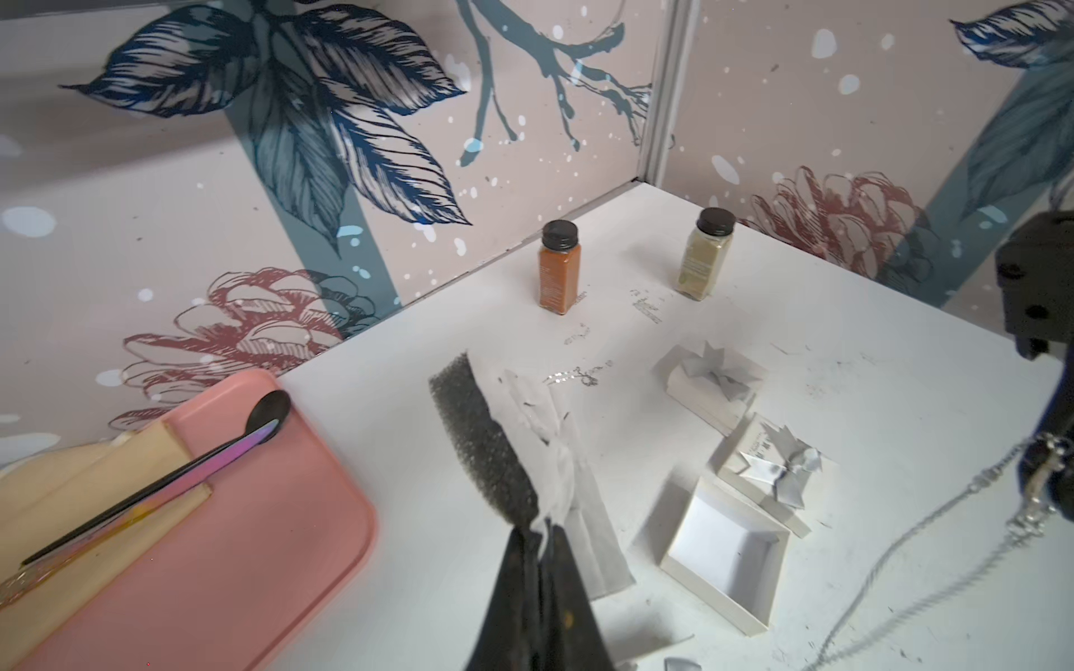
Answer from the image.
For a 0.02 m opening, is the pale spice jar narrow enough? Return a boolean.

false

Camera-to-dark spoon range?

It's 0.342 m away.

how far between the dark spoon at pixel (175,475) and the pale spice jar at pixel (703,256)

The distance is about 0.591 m.

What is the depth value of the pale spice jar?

Roughly 0.470 m.

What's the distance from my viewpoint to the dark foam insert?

Around 0.090 m.

